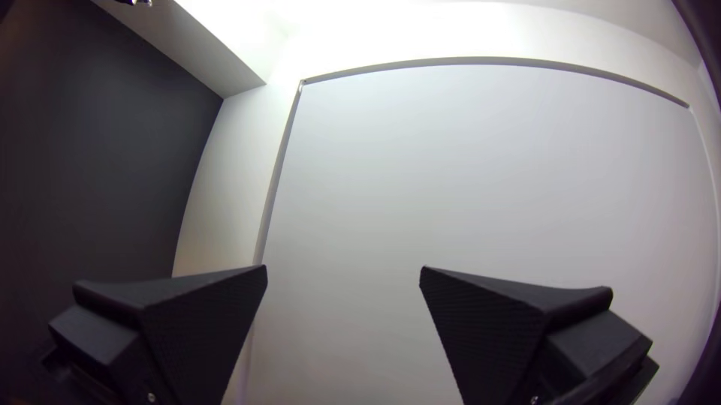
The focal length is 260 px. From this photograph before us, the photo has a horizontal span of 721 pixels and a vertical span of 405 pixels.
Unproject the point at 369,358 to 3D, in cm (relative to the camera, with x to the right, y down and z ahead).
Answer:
(7.4, 40.8, 61.5)

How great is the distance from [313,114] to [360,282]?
24.29 inches

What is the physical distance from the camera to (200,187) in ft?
3.545

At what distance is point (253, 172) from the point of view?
0.941m

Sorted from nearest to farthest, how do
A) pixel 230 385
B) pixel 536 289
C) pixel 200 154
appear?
pixel 536 289 → pixel 230 385 → pixel 200 154

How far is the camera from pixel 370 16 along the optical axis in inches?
36.90

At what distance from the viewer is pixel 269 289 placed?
79.5 cm

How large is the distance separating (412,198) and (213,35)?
972 millimetres

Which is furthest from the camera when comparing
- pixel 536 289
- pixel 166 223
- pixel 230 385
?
pixel 166 223

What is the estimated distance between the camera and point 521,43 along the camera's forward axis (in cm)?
61.8

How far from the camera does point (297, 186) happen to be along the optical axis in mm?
854

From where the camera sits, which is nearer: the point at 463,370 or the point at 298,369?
the point at 463,370

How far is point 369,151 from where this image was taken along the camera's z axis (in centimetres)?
77.9

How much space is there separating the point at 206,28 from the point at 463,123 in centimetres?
99.7

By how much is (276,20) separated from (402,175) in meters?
1.045

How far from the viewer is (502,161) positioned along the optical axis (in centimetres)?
60.0

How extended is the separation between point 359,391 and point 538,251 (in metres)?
0.609

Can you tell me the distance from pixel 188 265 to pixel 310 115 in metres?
0.828

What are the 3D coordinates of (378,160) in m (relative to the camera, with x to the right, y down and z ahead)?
(0.108, -0.139, 0.758)

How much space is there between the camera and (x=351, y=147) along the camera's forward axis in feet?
2.653

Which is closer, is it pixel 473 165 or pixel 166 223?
pixel 473 165

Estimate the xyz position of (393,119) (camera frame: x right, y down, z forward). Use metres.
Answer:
(0.160, -0.277, 0.773)
